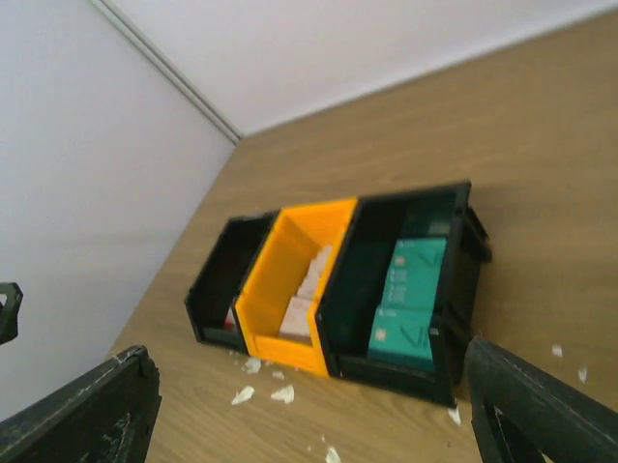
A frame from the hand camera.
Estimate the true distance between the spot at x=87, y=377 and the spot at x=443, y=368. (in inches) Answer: 9.9 inches
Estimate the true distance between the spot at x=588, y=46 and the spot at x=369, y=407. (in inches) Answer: 18.5 inches
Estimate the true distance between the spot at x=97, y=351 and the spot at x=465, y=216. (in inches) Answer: 30.9 inches
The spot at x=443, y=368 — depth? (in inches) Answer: 10.6 inches
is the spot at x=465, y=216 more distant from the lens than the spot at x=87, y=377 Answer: yep
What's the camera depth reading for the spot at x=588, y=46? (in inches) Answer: 17.1 inches
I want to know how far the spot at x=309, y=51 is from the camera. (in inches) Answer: 27.8 inches
